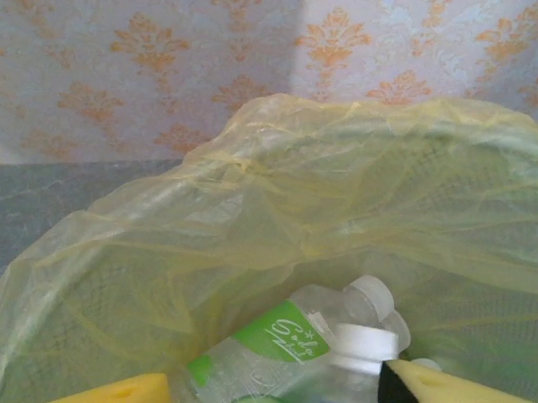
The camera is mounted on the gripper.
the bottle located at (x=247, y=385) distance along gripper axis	3in.
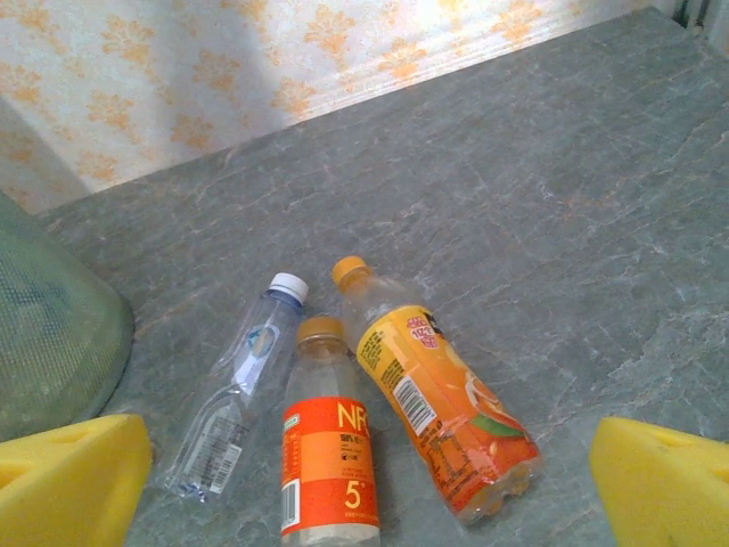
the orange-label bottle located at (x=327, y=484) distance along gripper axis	4in.
